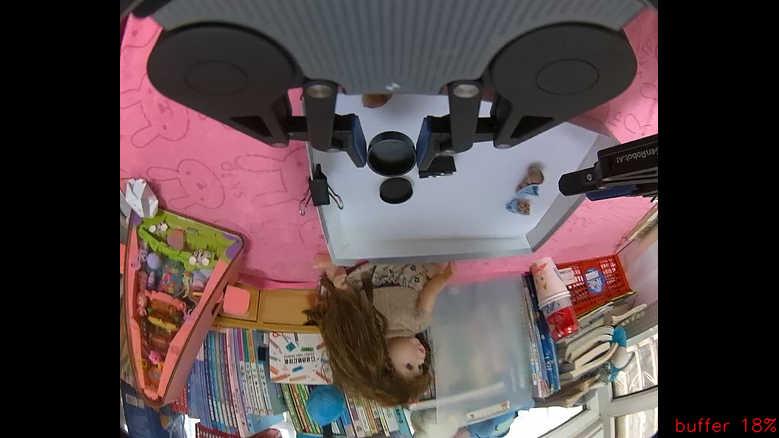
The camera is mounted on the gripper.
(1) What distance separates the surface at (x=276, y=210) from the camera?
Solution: In this image, the depth of the surface at (x=276, y=210) is roughly 268 millimeters.
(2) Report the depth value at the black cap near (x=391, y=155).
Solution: From the lens, the black cap near (x=391, y=155) is about 155 millimeters away.
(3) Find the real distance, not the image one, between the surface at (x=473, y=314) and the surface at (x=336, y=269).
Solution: Taking depth into account, the surface at (x=473, y=314) and the surface at (x=336, y=269) are 294 millimeters apart.
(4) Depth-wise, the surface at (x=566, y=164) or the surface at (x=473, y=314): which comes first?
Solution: Comparing the surface at (x=566, y=164) and the surface at (x=473, y=314), the smaller distance from the camera belongs to the surface at (x=566, y=164).
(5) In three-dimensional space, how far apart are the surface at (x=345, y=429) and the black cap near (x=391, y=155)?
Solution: A straight line from the surface at (x=345, y=429) to the black cap near (x=391, y=155) would be 500 millimeters long.
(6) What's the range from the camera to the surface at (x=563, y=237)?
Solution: The surface at (x=563, y=237) sits 399 millimeters from the camera.
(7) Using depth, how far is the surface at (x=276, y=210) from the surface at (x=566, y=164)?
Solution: The estimated distance from the surface at (x=566, y=164) to the surface at (x=276, y=210) is 348 millimeters.
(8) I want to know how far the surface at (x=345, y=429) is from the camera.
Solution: The distance between the camera and the surface at (x=345, y=429) comes out to 361 millimeters.
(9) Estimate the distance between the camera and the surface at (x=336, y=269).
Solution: The depth at the surface at (x=336, y=269) is 348 millimeters.
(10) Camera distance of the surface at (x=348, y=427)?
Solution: As far as I can tell, the surface at (x=348, y=427) is 366 millimeters from the camera.
